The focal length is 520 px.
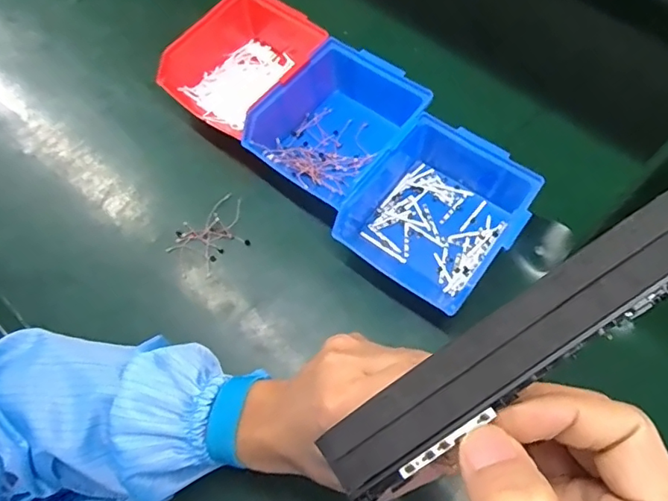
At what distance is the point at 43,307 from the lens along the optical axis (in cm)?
44.6

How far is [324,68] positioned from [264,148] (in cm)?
10.4

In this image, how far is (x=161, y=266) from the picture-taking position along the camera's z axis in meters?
0.468

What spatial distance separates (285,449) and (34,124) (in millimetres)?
445

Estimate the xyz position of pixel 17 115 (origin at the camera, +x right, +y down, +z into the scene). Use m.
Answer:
(-0.336, -0.143, 0.552)

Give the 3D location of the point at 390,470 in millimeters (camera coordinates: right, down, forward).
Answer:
(19, 74, 174)

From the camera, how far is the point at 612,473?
169 mm

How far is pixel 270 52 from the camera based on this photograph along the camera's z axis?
1.885 feet

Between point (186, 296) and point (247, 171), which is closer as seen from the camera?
point (186, 296)

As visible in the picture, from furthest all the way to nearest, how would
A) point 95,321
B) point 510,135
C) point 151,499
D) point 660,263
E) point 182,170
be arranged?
point 510,135, point 182,170, point 95,321, point 151,499, point 660,263

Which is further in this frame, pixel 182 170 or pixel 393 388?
pixel 182 170

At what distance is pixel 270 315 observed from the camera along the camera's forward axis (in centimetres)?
44.6

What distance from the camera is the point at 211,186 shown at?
502mm

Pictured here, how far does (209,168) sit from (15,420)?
0.276 metres

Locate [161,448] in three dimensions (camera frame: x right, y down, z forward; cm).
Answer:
(-10.6, 12.1, 31.8)

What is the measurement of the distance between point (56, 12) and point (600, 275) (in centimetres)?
66.0

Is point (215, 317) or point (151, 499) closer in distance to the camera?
point (151, 499)

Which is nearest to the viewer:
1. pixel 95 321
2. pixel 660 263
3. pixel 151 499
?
pixel 660 263

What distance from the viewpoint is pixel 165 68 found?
1.641ft

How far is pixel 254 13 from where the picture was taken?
0.555 metres

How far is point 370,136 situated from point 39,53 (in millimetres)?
395

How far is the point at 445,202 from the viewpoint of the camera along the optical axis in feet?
1.596

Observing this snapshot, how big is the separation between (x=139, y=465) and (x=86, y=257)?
22.7 centimetres
